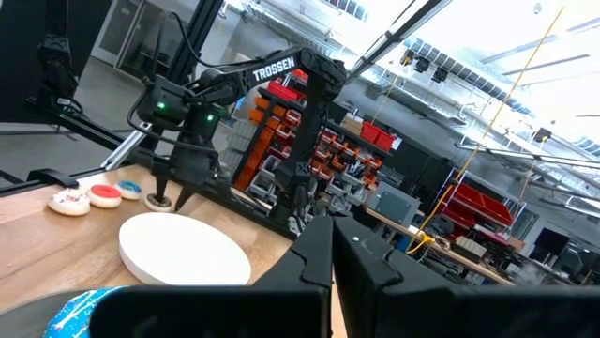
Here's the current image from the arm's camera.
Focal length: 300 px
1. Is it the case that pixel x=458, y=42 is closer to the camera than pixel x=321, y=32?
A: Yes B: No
A
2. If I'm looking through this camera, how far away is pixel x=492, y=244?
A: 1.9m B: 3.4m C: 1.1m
B
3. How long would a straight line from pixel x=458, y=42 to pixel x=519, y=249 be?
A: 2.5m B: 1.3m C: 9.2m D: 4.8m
A
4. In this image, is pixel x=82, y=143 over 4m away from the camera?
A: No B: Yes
A
